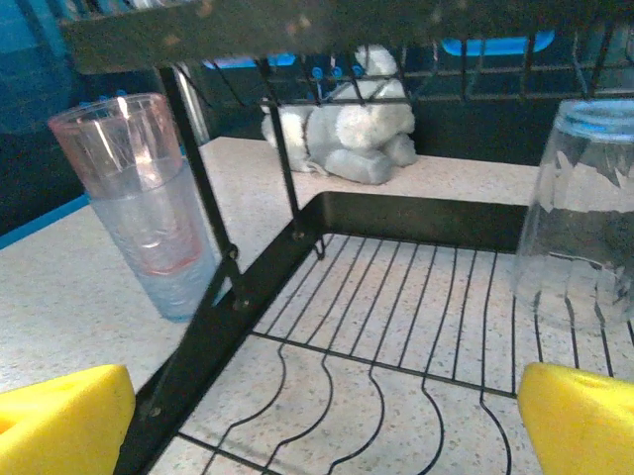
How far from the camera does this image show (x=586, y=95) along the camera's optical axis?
0.518ft

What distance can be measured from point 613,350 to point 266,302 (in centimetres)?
26.0

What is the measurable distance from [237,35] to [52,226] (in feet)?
2.03

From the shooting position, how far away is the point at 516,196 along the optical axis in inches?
18.20

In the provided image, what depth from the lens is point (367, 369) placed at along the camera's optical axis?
0.29 m

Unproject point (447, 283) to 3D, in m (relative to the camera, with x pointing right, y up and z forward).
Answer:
(0.118, -0.038, 0.354)

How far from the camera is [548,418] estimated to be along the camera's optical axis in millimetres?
82

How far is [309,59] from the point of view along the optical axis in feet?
2.04

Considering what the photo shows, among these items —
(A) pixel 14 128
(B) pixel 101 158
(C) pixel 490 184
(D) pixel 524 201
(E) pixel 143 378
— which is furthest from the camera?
(A) pixel 14 128

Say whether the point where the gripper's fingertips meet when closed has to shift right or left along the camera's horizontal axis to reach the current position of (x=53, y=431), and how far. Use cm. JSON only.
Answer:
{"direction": "left", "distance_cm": 4.8}

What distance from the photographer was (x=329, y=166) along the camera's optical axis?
0.56 metres

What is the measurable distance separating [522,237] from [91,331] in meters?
0.40

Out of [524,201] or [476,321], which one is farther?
[524,201]

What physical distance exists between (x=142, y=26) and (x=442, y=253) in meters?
0.33

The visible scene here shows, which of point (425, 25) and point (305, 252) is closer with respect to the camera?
point (425, 25)

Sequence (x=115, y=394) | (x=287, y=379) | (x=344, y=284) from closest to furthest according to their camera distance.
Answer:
(x=115, y=394)
(x=287, y=379)
(x=344, y=284)

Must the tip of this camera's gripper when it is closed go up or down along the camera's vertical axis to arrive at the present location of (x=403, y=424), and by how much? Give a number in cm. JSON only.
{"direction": "down", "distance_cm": 8.6}

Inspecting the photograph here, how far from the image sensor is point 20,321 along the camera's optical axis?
0.41 metres

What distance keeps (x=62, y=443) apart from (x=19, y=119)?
2.359 feet

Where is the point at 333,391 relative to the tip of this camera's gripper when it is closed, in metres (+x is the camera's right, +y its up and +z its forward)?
(0.009, -0.075, 0.190)

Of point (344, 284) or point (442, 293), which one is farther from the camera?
point (344, 284)

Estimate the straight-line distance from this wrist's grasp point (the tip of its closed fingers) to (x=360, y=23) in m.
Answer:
0.09

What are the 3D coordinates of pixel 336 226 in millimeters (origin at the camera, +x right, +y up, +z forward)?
(19, 16, 410)

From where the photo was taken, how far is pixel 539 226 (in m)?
0.26

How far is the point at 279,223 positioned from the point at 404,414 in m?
0.29

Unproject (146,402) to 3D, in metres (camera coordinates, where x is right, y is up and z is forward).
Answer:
(-0.099, -0.093, 0.222)

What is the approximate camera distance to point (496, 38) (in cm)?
8.9
